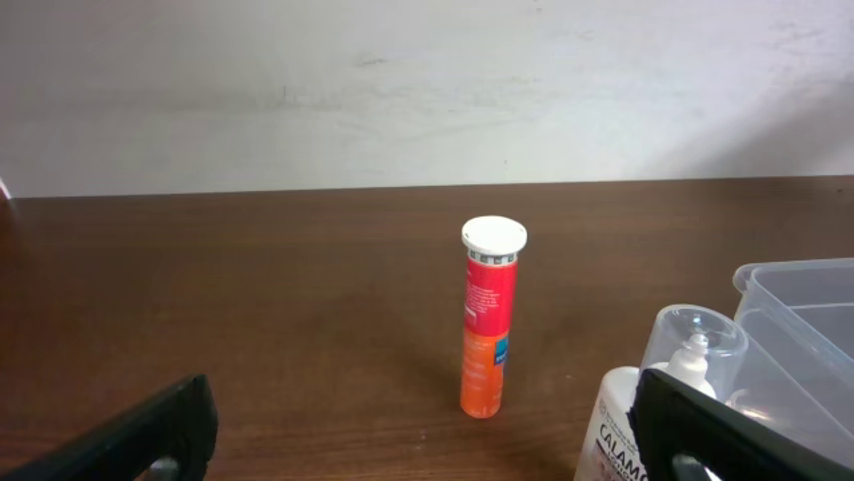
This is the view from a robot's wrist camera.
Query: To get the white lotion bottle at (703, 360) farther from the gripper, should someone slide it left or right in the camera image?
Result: right
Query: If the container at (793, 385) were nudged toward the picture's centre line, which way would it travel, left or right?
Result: left
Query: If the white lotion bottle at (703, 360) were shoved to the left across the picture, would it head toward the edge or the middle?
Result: the middle
